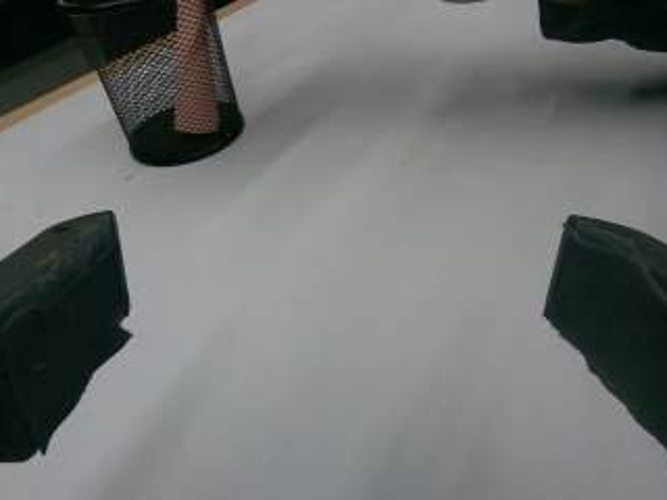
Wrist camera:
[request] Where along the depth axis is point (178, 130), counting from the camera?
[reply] 11.3 inches
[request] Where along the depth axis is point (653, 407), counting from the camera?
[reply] 2.7 inches
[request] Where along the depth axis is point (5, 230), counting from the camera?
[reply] 10.3 inches
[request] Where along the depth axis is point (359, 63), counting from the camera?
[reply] 15.3 inches
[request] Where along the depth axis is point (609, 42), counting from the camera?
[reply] 14.3 inches
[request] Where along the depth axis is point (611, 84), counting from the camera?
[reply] 12.2 inches
